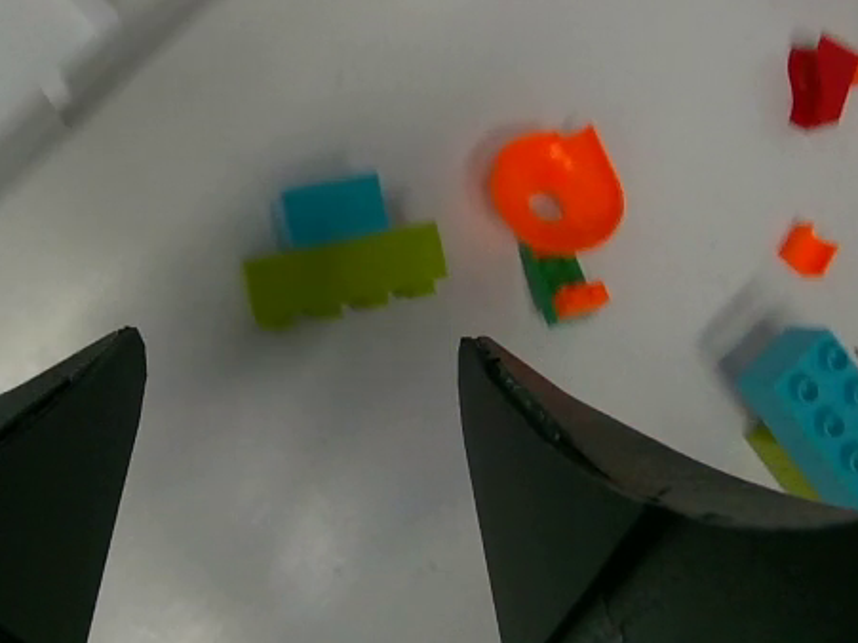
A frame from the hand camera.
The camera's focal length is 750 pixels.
The forward offset of the legos at (347, 255) from the gripper's fingertips along the gripper's axis is 6cm.
The left/right displacement of the legos at (347, 255) relative to the tool tip is 1cm right.
